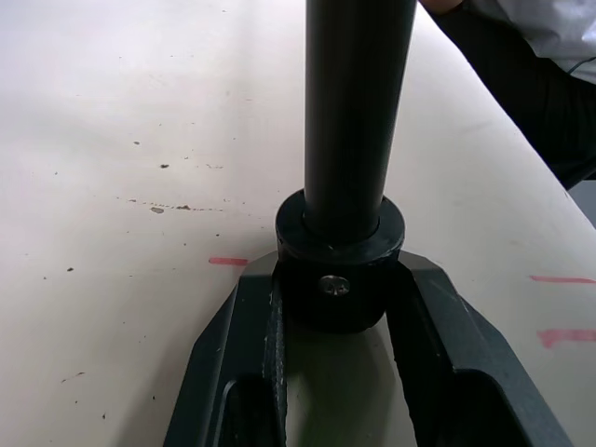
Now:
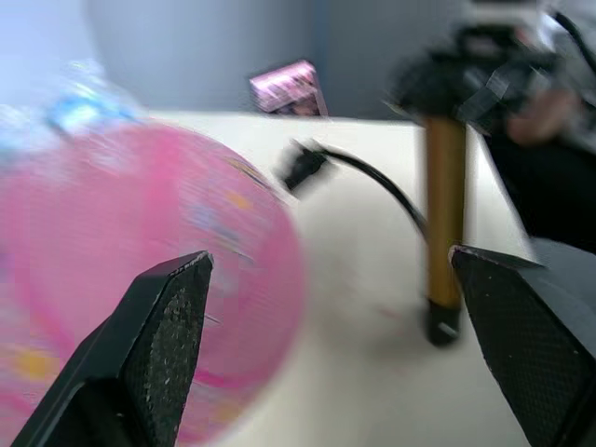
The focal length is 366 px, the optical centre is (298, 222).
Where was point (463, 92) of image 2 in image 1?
out of view
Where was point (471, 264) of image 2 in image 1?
on the gripper
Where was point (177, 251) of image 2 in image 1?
out of view
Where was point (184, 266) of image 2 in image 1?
on the gripper
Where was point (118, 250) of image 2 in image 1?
out of view
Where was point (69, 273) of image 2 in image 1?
out of view
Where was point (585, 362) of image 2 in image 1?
on the gripper
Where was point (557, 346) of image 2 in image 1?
on the gripper
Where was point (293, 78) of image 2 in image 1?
out of view
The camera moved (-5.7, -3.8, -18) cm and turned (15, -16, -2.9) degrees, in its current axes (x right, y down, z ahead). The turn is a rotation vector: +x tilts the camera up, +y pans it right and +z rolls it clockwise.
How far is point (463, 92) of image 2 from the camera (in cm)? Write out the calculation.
Match in image 1: out of view, so can't triangulate
Depth by eye ≈ 16.5 cm
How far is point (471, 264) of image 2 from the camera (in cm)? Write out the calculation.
Match in image 1: it moves with the camera, so can't triangulate
Depth by eye ≈ 9.4 cm
